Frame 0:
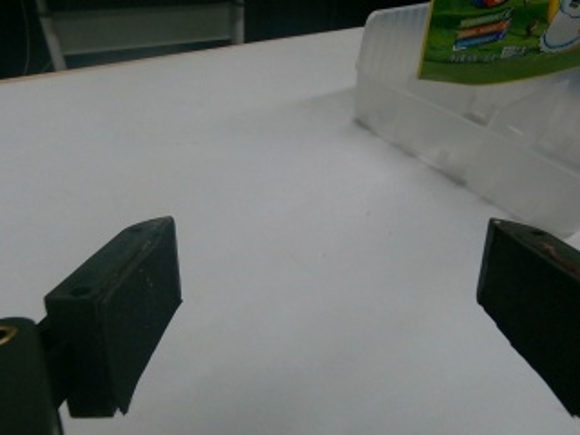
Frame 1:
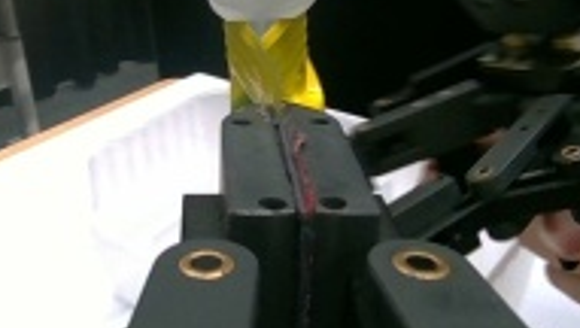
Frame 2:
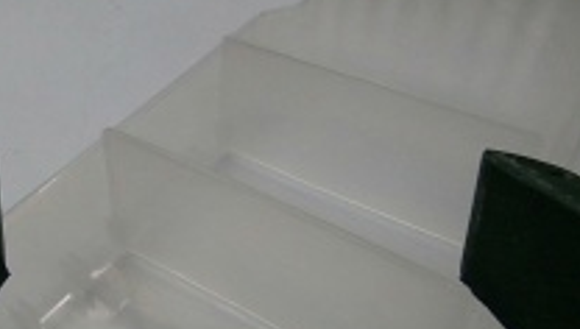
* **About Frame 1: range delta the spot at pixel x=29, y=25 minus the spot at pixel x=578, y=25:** 59.4in.
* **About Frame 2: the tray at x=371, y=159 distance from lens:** 10.0in.
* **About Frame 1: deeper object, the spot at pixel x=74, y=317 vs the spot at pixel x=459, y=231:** The spot at pixel x=74, y=317.
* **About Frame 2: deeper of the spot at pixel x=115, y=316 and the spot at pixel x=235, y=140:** The spot at pixel x=235, y=140.
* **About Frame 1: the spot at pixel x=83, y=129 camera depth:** 24.0in.
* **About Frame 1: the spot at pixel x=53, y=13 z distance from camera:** 69.9in.
